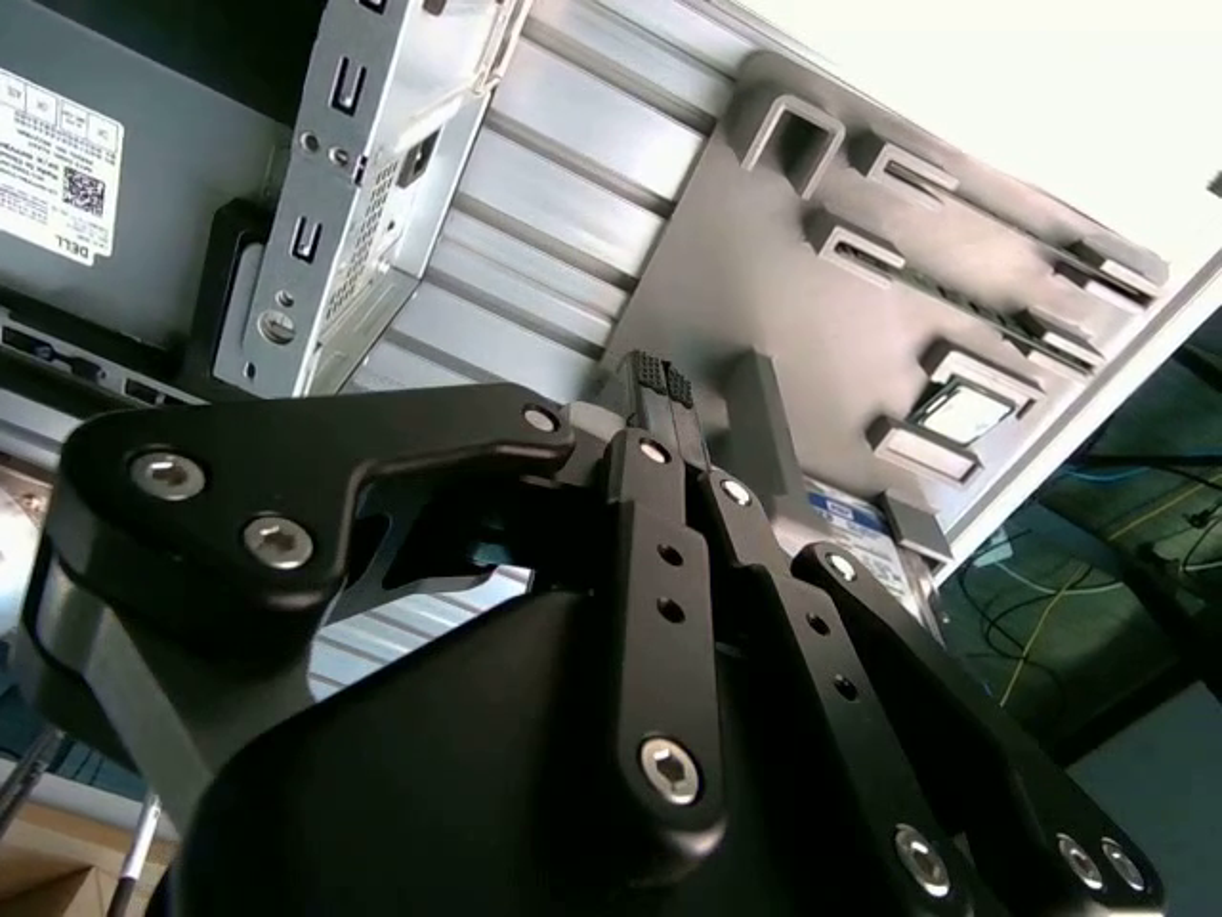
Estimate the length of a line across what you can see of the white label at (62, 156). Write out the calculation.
True size ≈ 4.1 cm
Endpoints: (62, 98), (62, 255)
Apparent size = 255 - 98 = 157 px
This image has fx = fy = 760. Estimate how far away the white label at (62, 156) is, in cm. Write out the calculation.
Depth = focal length · true size / apparent size = 760 · 4.1 / 157 = 19.8 cm
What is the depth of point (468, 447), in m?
0.10
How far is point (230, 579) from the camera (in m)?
0.07
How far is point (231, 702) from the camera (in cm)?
6.8
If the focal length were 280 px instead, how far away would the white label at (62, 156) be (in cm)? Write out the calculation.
Depth = focal length · true size / apparent size = 280 · 4.1 / 157 = 7.3 cm
